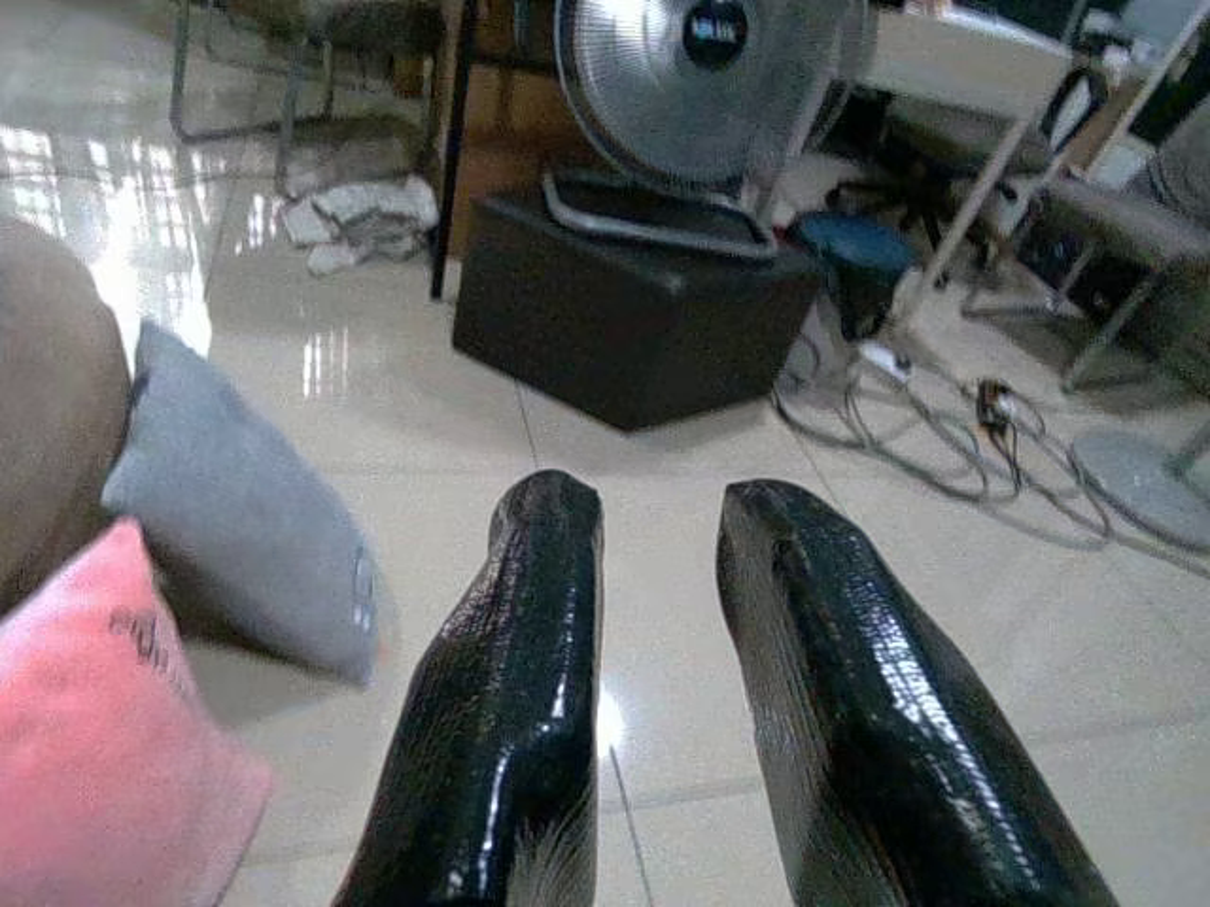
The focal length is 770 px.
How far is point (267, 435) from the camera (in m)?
0.765
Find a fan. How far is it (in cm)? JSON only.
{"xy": [694, 95], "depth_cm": 106.9}
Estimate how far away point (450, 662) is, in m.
0.063
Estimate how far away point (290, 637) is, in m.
0.774
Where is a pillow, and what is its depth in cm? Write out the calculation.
Position in the image: (258, 547)
Endpoints: (170, 580), (300, 460)
Apparent size = √((300 - 170)² + (580 - 460)²) = 177 px
Real size ≈ 17.0 cm
Depth = focal length × real size / apparent size = 770 × 17.0 / 177 = 74.0 cm
